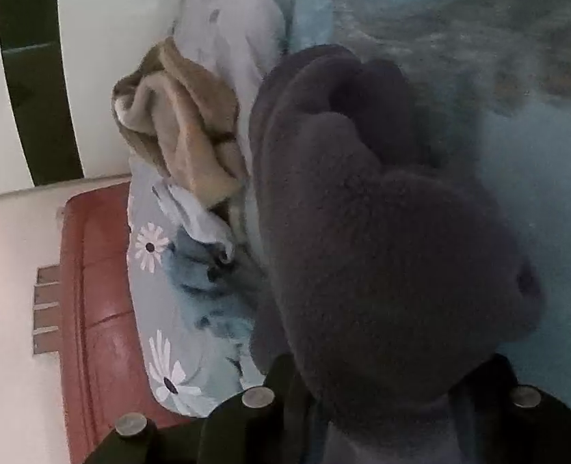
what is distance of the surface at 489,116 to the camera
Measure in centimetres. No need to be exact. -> 16 cm
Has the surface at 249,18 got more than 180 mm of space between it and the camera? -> Yes
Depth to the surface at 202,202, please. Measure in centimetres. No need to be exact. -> 50 cm
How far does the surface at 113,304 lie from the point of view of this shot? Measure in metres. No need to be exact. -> 1.31 m
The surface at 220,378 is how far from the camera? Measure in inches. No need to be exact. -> 34 in
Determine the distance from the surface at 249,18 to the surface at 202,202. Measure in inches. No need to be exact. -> 9 in
